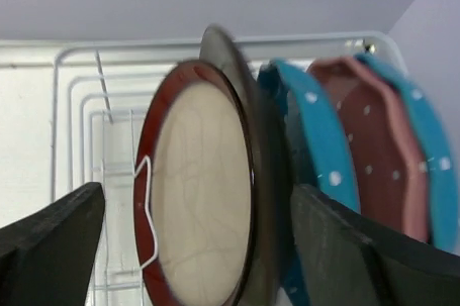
the dish rack at [105, 82] L-R distance from jaws ... 10.5 cm to the left
the pink dotted plate at [388, 160] horizontal side vs hand ... right
the dish rack at [105, 82] camera range ... 45.5 cm
the blue dotted plate at [427, 126] separation from fingertips ... 16.7 cm
distance camera to the pink dotted plate at [388, 160] ... 23.8 cm
